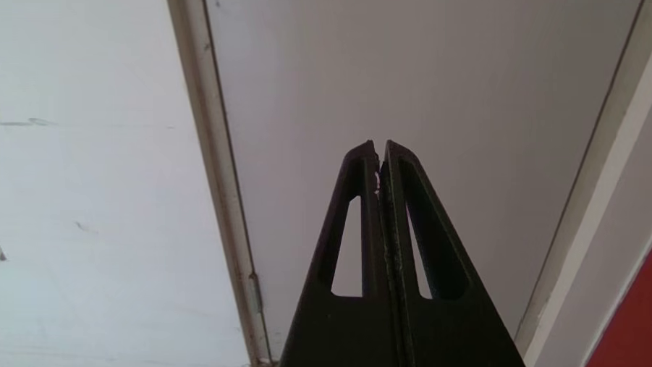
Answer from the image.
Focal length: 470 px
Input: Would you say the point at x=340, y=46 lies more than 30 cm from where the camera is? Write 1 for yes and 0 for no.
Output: 1
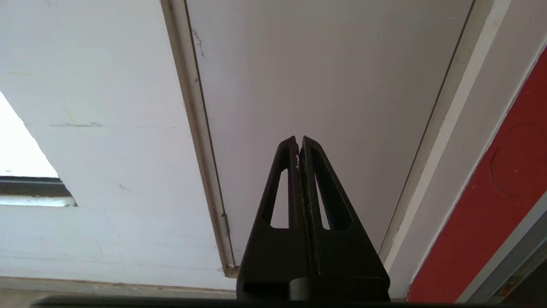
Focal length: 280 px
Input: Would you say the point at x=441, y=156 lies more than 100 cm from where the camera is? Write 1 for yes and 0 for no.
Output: 0
